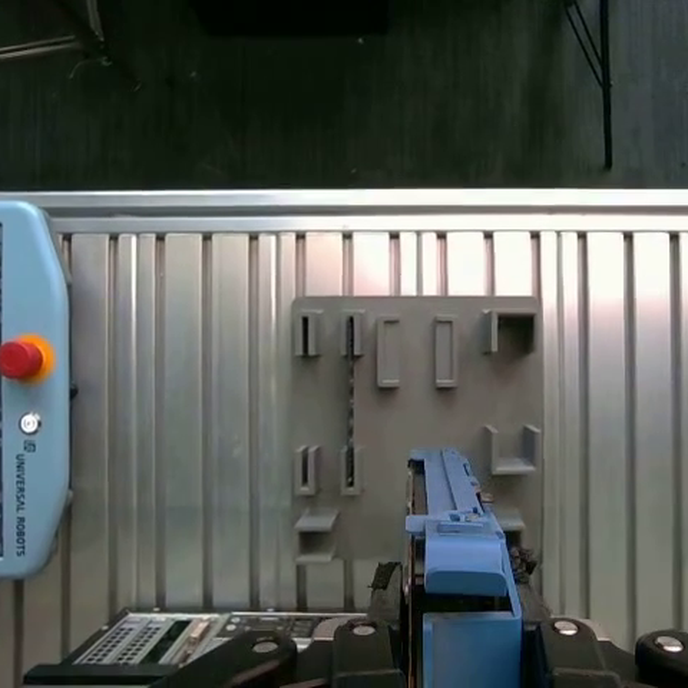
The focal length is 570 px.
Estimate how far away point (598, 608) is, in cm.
47.7
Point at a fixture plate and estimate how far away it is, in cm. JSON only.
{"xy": [417, 416], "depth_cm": 46.6}
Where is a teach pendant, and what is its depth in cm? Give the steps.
Location: (9, 389)
Endpoints: (15, 202), (15, 576)
Span in the image = 576 − 202 = 374 px
Actual span ≈ 28.9 cm
Distance from the camera = focal length × actual span / span in the image = 570 × 28.9 / 374 = 44.0 cm
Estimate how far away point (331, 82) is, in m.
1.305
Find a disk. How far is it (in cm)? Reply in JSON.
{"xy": [453, 522], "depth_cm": 14.6}
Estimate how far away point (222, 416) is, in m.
0.473
